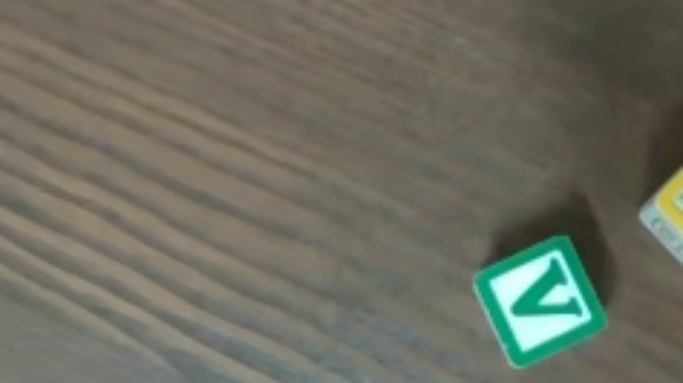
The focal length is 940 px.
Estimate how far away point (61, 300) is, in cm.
29.9
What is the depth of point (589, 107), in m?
0.303
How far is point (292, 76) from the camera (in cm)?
30.4
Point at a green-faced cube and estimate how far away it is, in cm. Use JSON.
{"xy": [537, 292], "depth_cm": 26.9}
